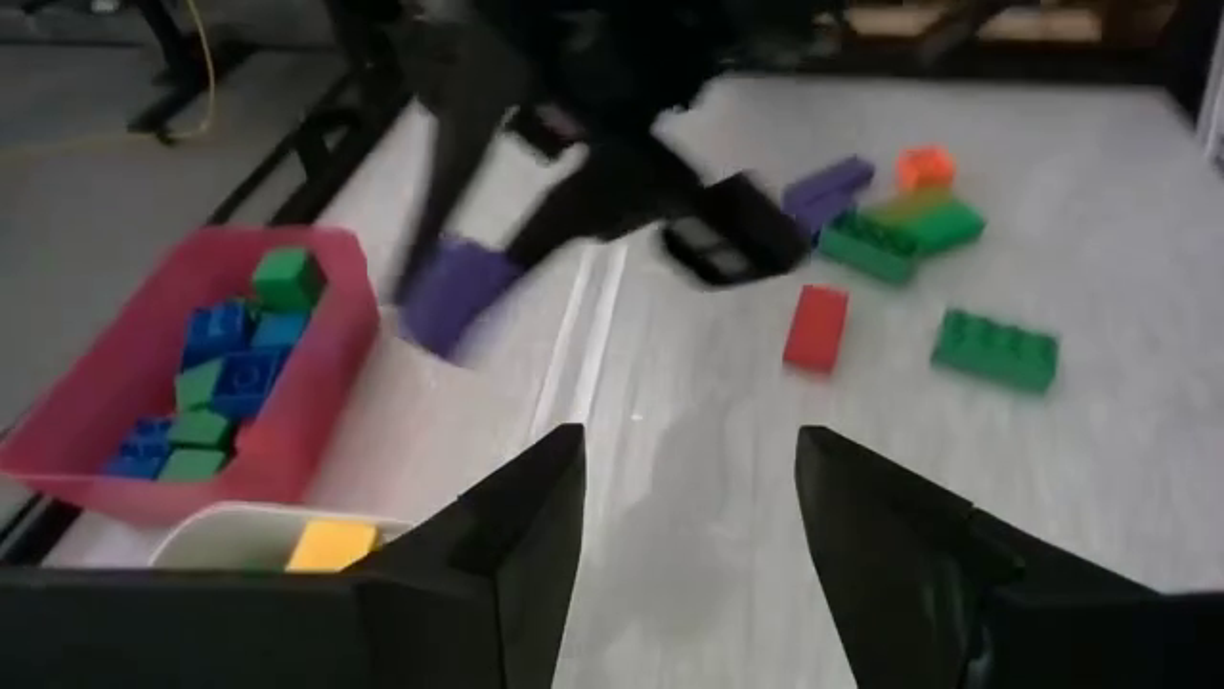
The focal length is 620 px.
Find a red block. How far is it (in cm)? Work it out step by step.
Pixel: (813, 341)
Opposite edges: (791, 322), (840, 334)
Apparent size = sqrt((840 - 791)^2 + (334 - 322)^2) = 50 px
True size ≈ 3.0 cm
Distance from the camera = focal length * true size / apparent size = 620 * 3.0 / 50 = 37.2 cm
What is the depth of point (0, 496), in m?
0.345
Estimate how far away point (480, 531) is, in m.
0.068
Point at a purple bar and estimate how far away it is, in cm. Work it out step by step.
Pixel: (469, 274)
Opposite edges: (415, 340), (488, 252)
Apparent size = sqrt((488 - 415)^2 + (340 - 252)^2) = 114 px
True size ≈ 3.5 cm
Distance from the camera = focal length * true size / apparent size = 620 * 3.5 / 114 = 19.0 cm
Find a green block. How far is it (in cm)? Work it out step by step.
Pixel: (983, 347)
Opposite edges: (989, 378), (1004, 326)
Apparent size = sqrt((1004 - 989)^2 + (378 - 326)^2) = 54 px
True size ≈ 3.3 cm
Distance from the camera = focal length * true size / apparent size = 620 * 3.3 / 54 = 37.9 cm
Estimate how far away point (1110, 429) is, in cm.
34.4
